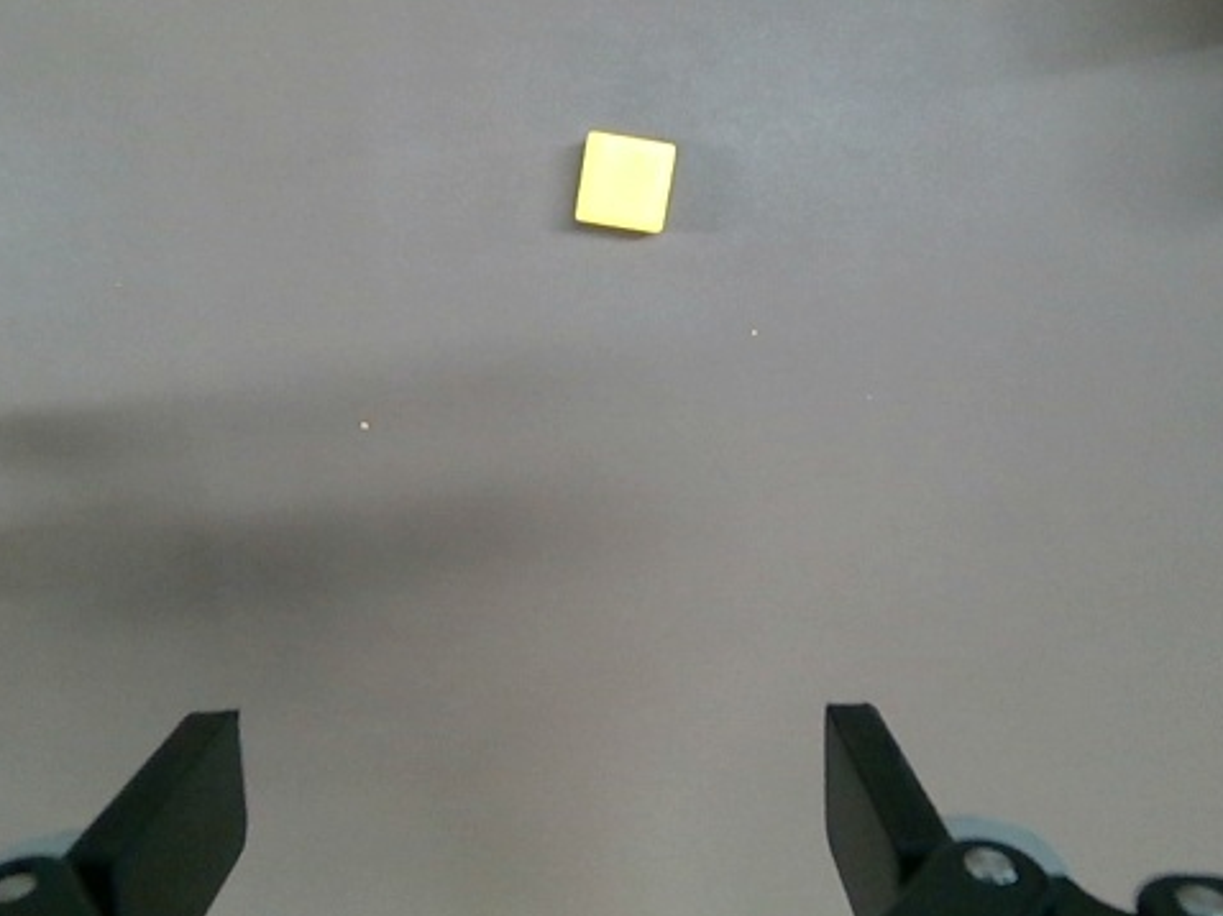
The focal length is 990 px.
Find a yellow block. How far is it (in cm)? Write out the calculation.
Pixel: (625, 188)
Endpoints: (583, 175), (669, 189)
Apparent span = sqrt((669 - 583)^2 + (189 - 175)^2) = 87 px
Real span ≈ 4.7 cm
Distance from the camera = focal length * real span / apparent span = 990 * 4.7 / 87 = 53.5 cm
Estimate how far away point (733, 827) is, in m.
0.651
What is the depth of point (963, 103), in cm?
58.2
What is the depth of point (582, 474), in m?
0.616
